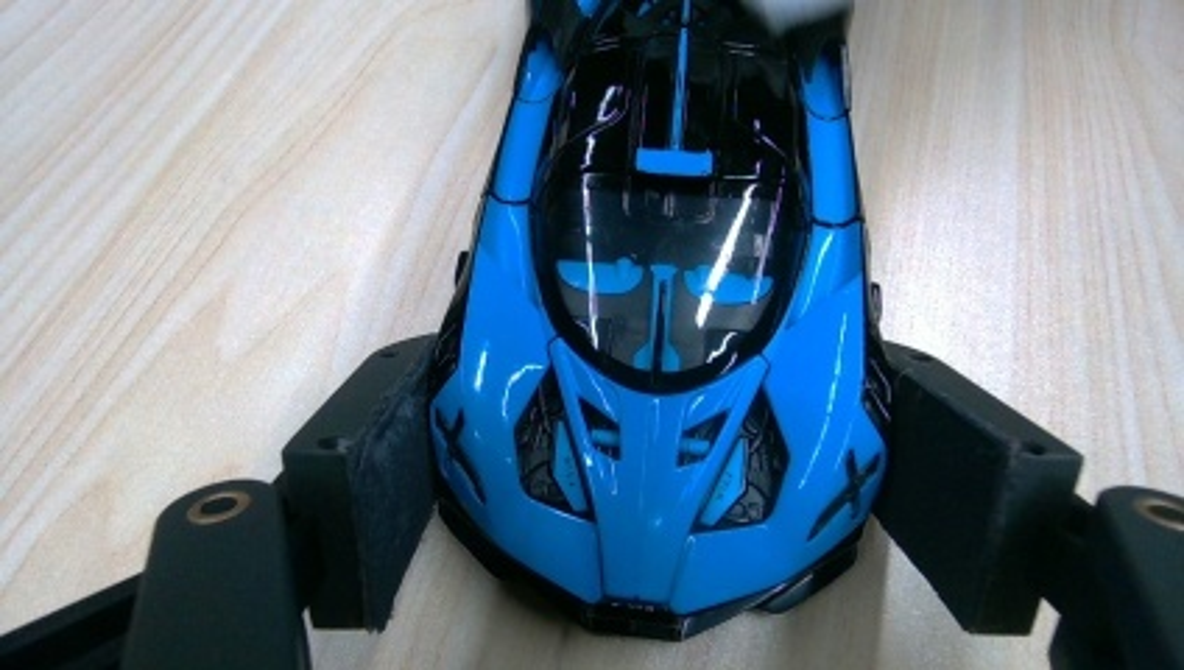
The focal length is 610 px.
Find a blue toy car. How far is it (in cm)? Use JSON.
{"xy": [654, 411], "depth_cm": 7.6}
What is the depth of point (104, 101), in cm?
15.0
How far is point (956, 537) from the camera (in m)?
0.070
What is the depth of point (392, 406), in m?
0.073
